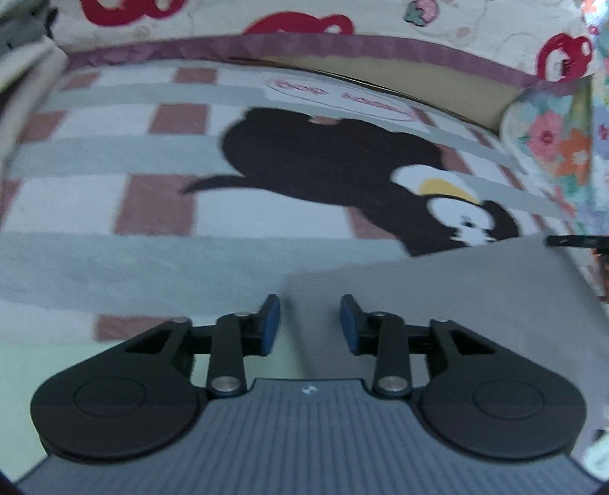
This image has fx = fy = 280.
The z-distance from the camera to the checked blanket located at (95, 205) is 198 mm.
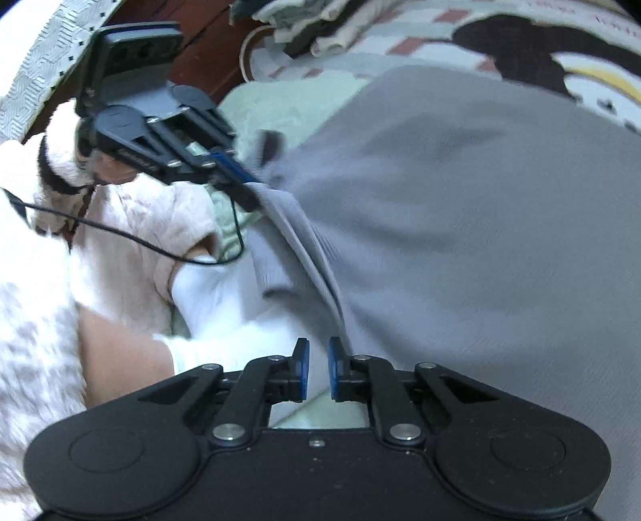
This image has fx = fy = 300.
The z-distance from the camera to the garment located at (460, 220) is 194 mm.
